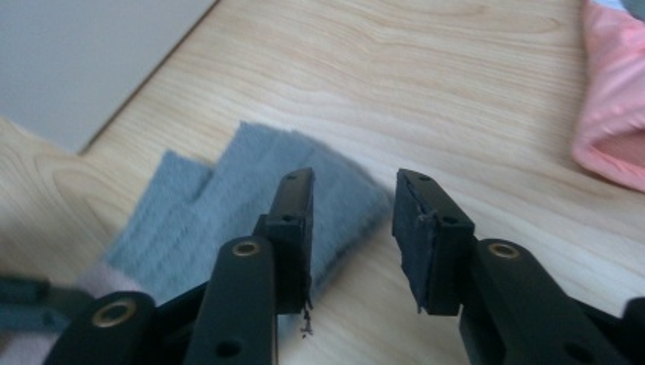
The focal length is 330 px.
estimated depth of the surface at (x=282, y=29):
0.237 m
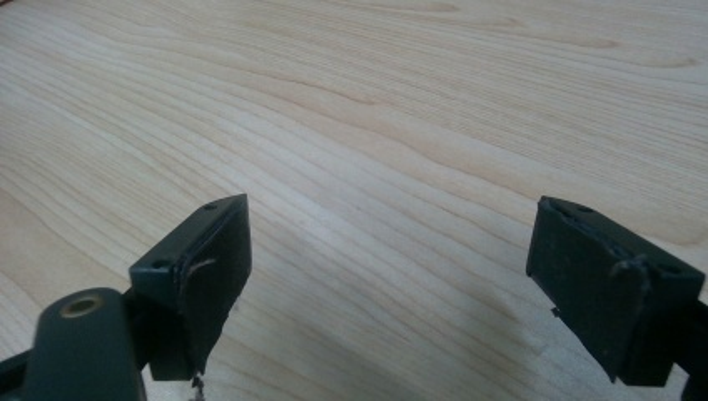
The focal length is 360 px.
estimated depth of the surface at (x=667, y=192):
0.130 m
